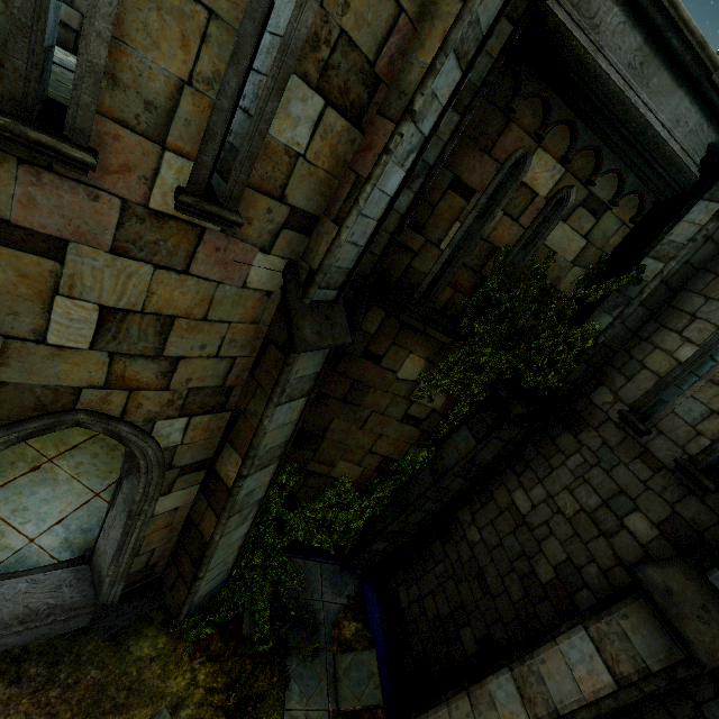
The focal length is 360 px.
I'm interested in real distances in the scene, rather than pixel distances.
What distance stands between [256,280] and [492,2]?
3159 mm

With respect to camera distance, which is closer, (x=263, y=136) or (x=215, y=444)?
(x=263, y=136)

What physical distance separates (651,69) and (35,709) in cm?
1127

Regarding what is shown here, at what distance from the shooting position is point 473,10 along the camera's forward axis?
287 centimetres

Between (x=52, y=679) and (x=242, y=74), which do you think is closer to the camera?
(x=242, y=74)

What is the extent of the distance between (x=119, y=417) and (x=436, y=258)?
183 inches

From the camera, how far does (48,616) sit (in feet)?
16.2

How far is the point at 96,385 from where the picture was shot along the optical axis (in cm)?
330

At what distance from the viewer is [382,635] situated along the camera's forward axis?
281 inches

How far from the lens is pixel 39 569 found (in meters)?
5.45

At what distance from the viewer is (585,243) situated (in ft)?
19.1

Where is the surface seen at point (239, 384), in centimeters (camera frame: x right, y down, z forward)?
(-149, 31, 448)

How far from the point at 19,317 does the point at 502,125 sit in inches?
221

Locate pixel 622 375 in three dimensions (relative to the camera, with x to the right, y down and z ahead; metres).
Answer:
(4.10, 0.25, 5.60)

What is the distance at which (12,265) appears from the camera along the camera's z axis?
8.32ft

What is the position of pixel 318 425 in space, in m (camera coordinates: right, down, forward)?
(-0.76, 1.21, 6.64)

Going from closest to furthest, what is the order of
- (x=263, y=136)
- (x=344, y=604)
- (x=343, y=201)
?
(x=263, y=136) < (x=343, y=201) < (x=344, y=604)

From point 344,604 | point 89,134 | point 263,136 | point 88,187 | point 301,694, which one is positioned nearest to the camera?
point 89,134

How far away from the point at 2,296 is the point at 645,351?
7.48 meters

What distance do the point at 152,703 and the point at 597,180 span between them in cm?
976

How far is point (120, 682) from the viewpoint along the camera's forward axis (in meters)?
5.07

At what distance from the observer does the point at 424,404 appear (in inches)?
272

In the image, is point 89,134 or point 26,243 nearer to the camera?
point 89,134
